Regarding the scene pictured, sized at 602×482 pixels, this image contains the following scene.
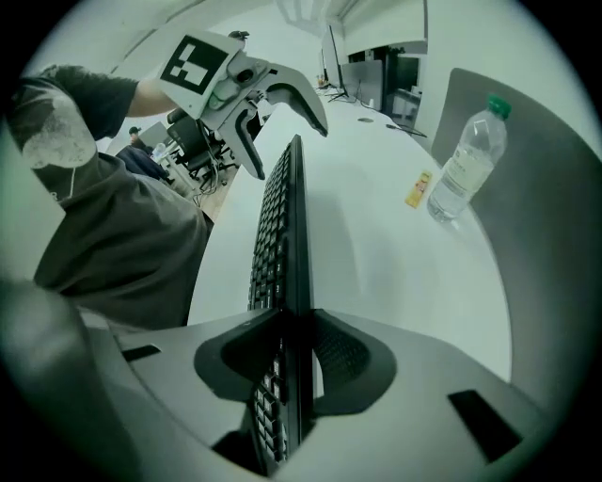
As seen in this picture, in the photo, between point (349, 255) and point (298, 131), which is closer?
point (349, 255)

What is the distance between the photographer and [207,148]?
148.6cm

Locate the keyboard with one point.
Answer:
[276,236]

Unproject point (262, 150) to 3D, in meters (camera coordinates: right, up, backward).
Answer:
(-0.133, 0.311, -0.446)

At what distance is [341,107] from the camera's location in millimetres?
592

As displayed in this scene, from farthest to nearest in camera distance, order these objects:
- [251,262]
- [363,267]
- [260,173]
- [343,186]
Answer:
[343,186] > [251,262] > [363,267] > [260,173]

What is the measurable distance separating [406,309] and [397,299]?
1.9 cm

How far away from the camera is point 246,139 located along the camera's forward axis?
0.149m

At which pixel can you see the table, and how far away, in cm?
[376, 264], 19.6 cm

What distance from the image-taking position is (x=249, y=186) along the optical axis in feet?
1.134

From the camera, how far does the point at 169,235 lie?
0.222 metres

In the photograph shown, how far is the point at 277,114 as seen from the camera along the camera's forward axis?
2.296 ft

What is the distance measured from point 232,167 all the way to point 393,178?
7.928 feet

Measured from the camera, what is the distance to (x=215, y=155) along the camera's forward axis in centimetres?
166.4

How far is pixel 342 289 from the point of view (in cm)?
18.9

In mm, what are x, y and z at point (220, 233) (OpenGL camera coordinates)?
(-174, 10, -285)

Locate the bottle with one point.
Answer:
[466,165]

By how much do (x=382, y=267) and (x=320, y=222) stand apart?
0.414 ft

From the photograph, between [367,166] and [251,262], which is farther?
[367,166]
